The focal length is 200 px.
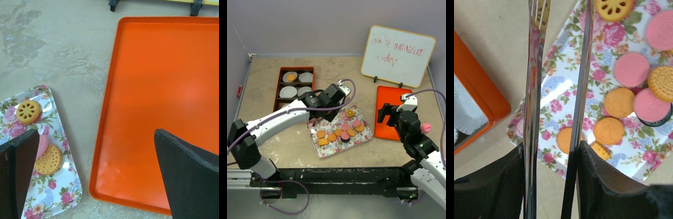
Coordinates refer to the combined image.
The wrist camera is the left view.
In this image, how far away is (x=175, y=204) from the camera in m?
0.112

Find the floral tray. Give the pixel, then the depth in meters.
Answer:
(56, 191), 0.298 meters

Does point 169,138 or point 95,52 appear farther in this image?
point 95,52

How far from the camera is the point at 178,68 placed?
0.338 m

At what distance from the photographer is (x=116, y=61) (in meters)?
0.358

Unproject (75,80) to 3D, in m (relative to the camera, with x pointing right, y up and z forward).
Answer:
(-0.062, 0.052, 0.359)

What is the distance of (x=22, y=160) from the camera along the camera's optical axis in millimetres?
114

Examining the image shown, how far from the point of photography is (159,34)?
1.194 ft

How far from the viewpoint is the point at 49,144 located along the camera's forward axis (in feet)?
1.018

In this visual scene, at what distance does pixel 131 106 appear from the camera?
1.077 ft

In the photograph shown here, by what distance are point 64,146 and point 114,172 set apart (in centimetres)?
9.0

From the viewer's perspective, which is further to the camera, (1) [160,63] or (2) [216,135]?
(1) [160,63]

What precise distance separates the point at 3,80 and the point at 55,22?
163 mm

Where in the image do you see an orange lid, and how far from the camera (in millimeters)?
[175, 100], 321 millimeters

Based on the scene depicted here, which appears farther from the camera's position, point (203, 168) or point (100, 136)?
point (100, 136)

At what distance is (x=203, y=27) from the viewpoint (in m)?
0.356

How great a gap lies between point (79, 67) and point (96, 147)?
15.5 cm

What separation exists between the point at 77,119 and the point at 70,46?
0.151 metres

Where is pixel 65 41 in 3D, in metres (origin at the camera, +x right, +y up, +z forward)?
(-0.089, 0.135, 0.391)
